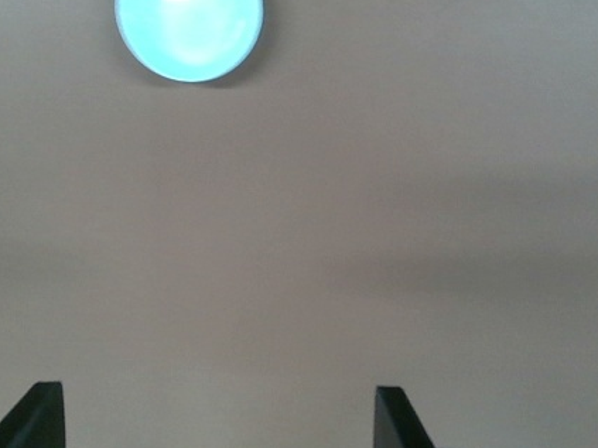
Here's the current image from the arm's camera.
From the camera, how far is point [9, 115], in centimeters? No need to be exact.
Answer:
I'd estimate 50 cm.
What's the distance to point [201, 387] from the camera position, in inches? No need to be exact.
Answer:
Close to 24 in.
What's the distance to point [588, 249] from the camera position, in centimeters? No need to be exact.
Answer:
57 cm from the camera.
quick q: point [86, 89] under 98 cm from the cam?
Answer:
Yes
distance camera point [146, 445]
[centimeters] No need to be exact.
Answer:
Looks like 62 cm.
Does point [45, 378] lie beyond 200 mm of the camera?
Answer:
Yes
